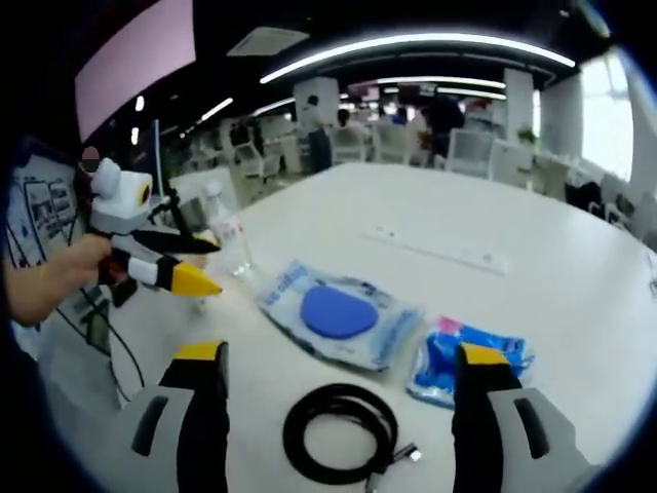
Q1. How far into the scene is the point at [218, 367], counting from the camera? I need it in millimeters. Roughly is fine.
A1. 75 mm.

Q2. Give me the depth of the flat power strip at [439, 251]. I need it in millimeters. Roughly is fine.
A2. 371 mm.

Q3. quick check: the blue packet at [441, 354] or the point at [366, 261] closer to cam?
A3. The blue packet at [441, 354].

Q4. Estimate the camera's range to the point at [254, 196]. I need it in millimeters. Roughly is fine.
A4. 3174 mm.

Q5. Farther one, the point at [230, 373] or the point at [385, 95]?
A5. The point at [385, 95].

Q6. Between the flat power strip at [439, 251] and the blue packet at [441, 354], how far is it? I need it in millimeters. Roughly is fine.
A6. 229 mm.

